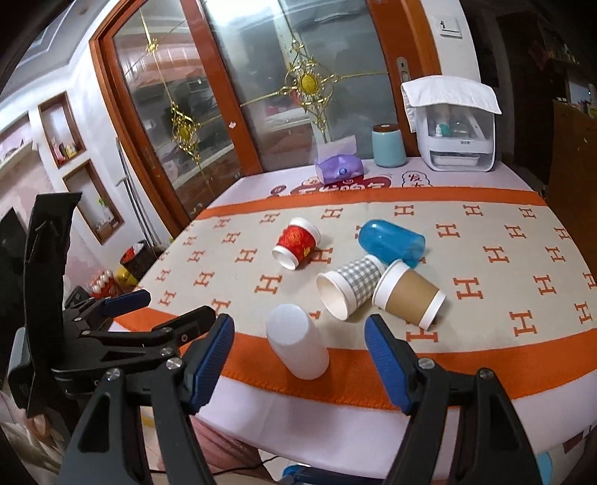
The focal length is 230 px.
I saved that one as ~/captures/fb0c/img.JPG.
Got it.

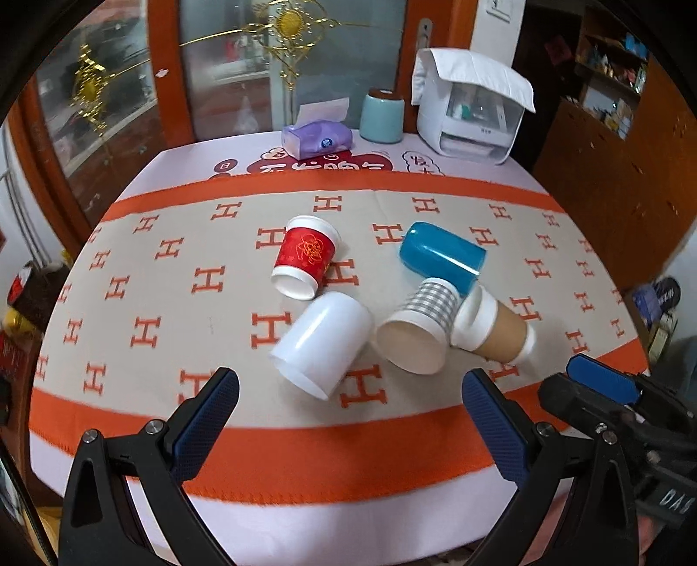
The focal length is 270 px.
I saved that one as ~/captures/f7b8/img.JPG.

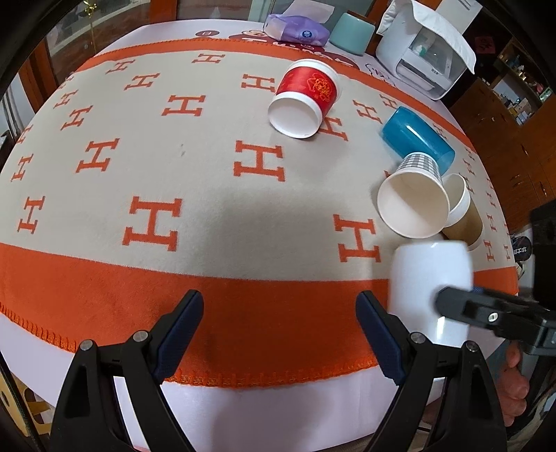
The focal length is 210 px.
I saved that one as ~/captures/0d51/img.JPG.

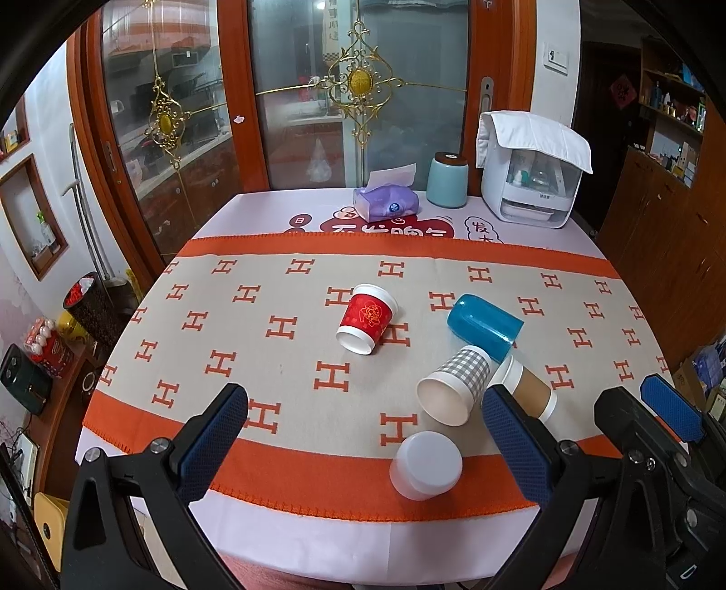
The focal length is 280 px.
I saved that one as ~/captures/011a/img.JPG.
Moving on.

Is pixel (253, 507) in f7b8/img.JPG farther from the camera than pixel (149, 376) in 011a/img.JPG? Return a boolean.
false
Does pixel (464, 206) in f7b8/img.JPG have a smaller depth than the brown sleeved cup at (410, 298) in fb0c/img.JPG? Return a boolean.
false
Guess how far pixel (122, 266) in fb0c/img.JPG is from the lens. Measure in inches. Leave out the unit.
50.7
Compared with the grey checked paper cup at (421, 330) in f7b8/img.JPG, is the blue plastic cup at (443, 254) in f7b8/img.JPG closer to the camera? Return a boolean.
false
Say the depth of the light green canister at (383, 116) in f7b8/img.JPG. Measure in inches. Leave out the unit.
20.9
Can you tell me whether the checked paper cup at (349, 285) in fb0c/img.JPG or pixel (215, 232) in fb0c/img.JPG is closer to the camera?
checked paper cup at (349, 285) in fb0c/img.JPG
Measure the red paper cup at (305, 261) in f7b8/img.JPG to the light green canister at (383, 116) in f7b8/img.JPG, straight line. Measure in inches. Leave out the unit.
19.0
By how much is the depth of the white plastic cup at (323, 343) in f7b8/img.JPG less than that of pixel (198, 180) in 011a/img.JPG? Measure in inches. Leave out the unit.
23.8
